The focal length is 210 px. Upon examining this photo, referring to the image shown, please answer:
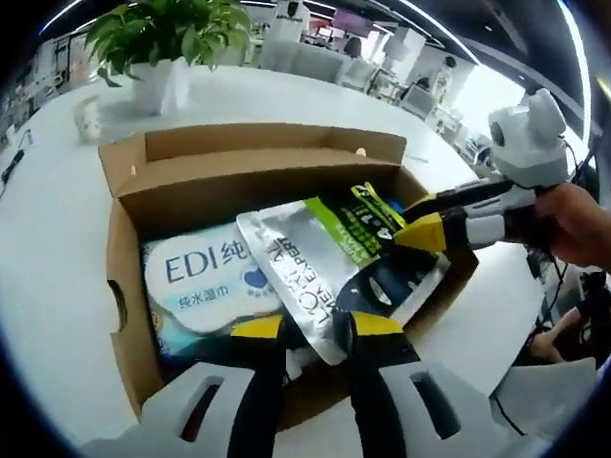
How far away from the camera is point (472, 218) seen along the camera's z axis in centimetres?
11.3

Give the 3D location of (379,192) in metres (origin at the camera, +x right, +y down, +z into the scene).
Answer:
(0.090, -0.044, 0.246)

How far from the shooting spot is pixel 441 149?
2.325 feet

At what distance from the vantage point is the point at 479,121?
3036mm

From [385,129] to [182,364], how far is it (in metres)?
0.708

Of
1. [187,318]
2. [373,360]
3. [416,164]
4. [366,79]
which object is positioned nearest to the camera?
[373,360]

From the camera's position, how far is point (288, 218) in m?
0.164

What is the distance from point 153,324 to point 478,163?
4.542 meters

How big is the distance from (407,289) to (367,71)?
124.11 inches

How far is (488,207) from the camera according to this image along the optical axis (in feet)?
0.355

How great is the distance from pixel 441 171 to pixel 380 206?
1.586 feet

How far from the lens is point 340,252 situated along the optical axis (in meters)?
0.156

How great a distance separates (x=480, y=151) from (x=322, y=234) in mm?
4251

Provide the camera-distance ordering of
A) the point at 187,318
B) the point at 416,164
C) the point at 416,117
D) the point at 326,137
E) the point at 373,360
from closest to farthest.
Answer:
the point at 373,360, the point at 187,318, the point at 326,137, the point at 416,164, the point at 416,117

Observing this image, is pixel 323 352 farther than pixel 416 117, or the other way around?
pixel 416 117

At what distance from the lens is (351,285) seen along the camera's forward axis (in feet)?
0.458

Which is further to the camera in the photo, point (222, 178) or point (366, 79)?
point (366, 79)

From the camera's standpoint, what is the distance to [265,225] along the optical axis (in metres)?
0.154

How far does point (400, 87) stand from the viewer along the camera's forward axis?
115.24 inches

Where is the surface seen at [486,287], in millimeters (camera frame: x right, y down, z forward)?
(339, 113, 279)

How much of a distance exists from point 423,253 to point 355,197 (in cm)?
8.7

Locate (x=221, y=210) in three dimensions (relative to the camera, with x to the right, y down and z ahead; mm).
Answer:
(-66, -14, 158)

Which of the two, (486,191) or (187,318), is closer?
(187,318)
